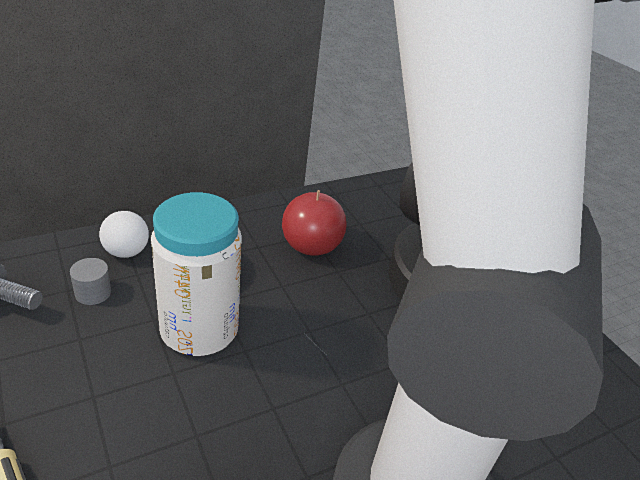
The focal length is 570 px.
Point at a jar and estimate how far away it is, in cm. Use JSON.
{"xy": [197, 272], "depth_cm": 39.4}
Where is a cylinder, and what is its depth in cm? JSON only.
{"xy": [90, 281], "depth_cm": 47.0}
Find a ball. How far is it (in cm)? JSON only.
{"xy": [124, 234], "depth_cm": 50.7}
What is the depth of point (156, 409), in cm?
41.6
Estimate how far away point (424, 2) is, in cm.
16.9
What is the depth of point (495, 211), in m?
0.19
